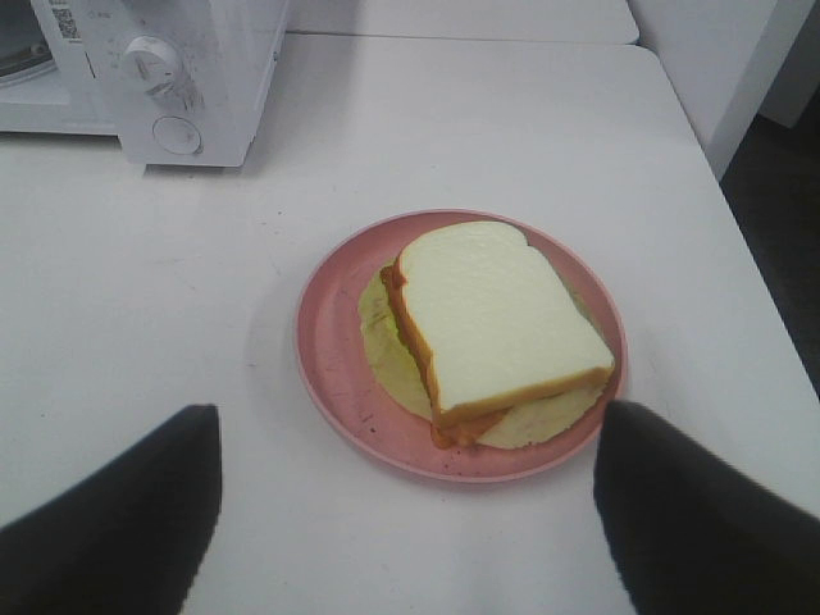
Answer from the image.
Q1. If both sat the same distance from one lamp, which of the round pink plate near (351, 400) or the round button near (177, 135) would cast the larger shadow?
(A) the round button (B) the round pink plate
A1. B

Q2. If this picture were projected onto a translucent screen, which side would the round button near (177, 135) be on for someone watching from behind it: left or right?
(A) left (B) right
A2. B

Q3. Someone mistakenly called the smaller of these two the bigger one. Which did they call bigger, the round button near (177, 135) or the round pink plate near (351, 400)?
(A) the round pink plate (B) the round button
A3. B

